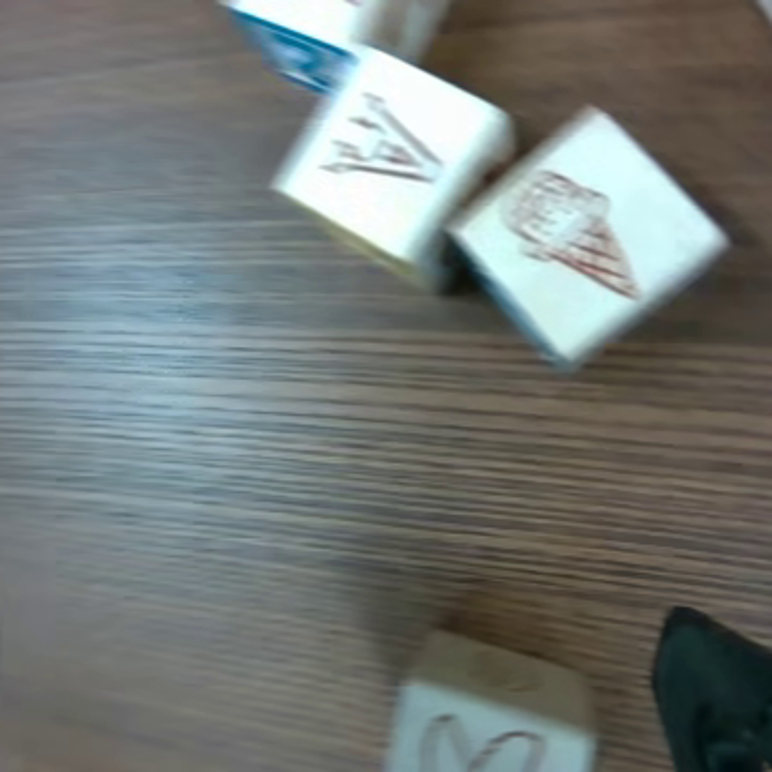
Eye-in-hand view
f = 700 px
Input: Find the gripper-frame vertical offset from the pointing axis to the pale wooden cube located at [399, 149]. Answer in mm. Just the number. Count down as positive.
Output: -58
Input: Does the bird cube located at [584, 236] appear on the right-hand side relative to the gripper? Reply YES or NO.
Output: YES
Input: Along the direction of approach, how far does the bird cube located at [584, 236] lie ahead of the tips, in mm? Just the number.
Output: 39
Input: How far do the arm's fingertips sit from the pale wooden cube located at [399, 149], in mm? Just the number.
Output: 81
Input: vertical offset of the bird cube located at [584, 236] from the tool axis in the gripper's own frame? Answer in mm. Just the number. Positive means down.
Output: -46
